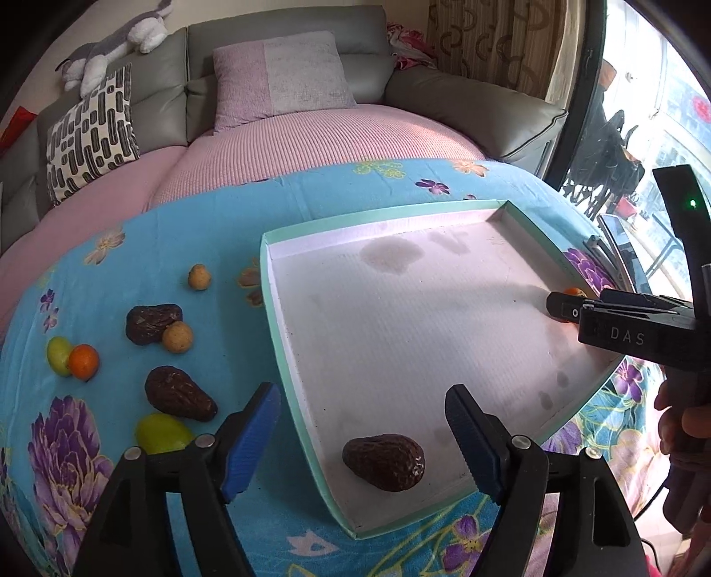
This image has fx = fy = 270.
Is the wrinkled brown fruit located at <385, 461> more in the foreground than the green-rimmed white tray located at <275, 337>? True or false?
true
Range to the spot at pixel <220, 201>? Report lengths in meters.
The depth is 0.302 m.
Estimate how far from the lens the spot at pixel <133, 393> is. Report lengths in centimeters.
I'd say 15.3 cm.
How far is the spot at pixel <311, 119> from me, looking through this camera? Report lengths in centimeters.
50.2 cm or so.
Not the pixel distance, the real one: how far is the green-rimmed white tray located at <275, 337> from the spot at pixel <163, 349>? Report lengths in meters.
It's about 0.113 m.
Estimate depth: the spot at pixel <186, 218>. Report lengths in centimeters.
28.3 cm.
